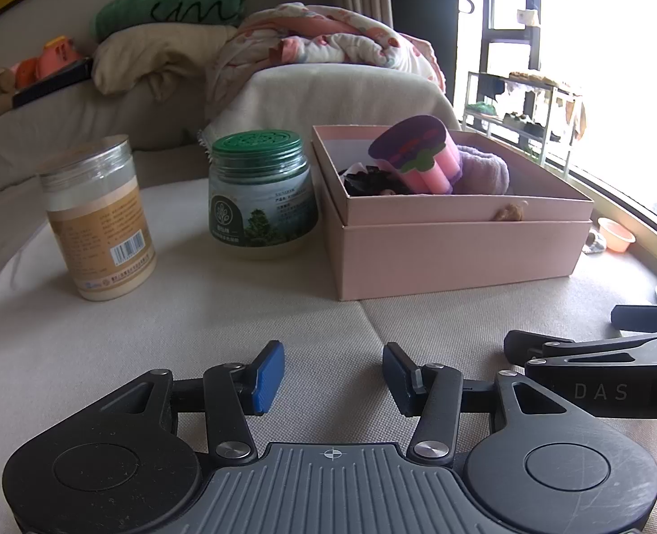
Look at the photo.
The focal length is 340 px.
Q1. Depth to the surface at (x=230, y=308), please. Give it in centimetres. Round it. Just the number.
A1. 20

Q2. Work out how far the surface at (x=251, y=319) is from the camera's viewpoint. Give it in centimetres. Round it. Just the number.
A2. 19

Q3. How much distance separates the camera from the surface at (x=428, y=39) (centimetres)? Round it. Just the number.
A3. 81

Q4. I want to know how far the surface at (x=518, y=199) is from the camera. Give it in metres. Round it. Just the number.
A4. 0.19

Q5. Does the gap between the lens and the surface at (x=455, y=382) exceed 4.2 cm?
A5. Yes.

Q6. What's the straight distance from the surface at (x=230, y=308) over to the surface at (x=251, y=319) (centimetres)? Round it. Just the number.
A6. 2

